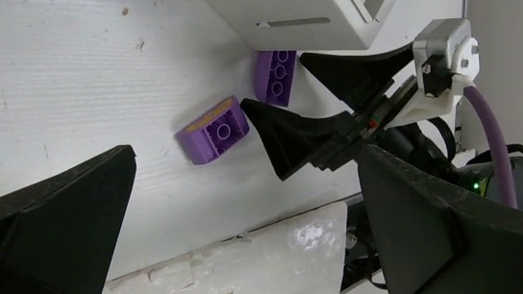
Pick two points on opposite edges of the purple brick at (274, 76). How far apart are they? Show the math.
Physical size ≈ 3.7 cm
Endpoints: (255, 73), (292, 79)
Size in pixels = √((292 − 255)² + (79 − 73)²) = 37 px
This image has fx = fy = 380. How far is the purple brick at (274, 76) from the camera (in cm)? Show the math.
Distance = focal length × physical size ÷ size in pixels = 380 × 3.7 ÷ 37 = 38.0 cm
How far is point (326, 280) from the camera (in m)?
0.454
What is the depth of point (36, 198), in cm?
9.2
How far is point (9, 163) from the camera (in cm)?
24.2
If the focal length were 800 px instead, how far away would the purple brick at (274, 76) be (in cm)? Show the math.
Distance = focal length × physical size ÷ size in pixels = 800 × 3.7 ÷ 37 = 80.0 cm
